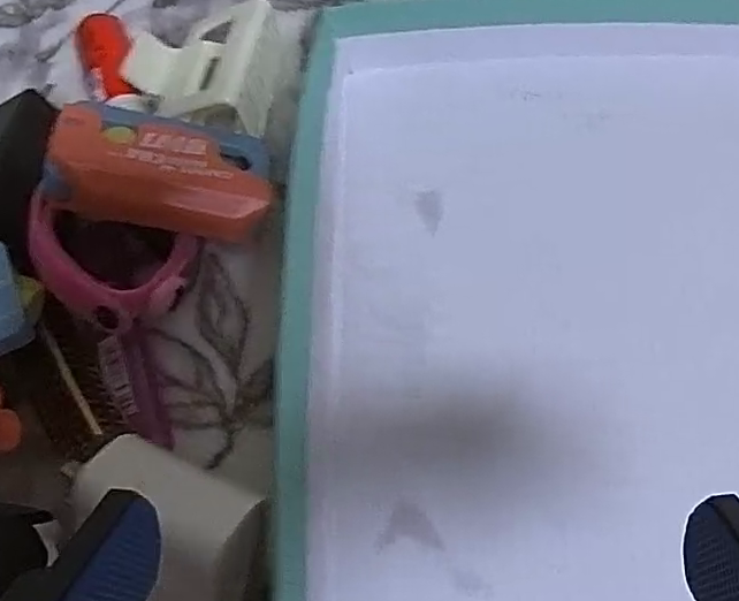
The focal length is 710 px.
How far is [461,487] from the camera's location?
0.593 feet

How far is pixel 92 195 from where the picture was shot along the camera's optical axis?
0.192 meters

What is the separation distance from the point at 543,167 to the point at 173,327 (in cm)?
12.7

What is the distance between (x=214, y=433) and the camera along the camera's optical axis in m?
0.200

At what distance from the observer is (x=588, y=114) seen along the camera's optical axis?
0.222m

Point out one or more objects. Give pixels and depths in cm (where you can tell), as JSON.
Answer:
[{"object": "pink watch", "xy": [111, 282]}, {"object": "white charger block", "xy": [185, 524], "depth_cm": 15.8}, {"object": "teal tray", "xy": [306, 294], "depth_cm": 18.5}]

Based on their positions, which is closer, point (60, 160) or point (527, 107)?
point (60, 160)

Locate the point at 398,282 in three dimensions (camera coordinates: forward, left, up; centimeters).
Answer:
(20.7, -0.9, 0.5)

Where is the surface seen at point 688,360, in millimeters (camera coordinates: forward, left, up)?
(184, -89, -17)

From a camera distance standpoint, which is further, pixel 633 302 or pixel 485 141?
pixel 485 141

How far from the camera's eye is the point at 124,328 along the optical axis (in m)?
0.196

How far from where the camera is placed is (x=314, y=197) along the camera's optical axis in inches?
7.83

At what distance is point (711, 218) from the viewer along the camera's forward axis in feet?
0.656

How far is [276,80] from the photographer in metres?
0.245

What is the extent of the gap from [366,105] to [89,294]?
11.2 centimetres

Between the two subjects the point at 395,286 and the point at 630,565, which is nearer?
the point at 630,565

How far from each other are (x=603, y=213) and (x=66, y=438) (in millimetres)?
172

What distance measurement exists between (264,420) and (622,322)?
106 millimetres
